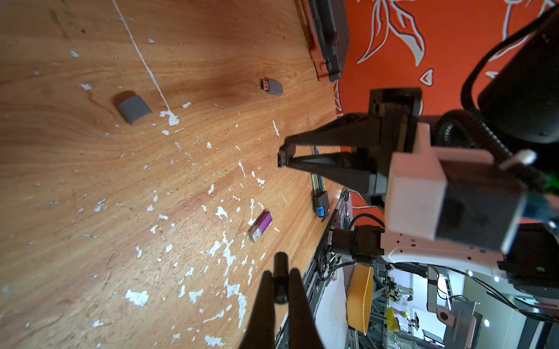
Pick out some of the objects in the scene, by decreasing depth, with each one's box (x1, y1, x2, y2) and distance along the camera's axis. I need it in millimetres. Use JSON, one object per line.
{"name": "yellow plastic bin", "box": [346, 264, 374, 335], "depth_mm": 722}
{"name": "purple usb flash drive", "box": [248, 211, 273, 243], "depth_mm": 285}

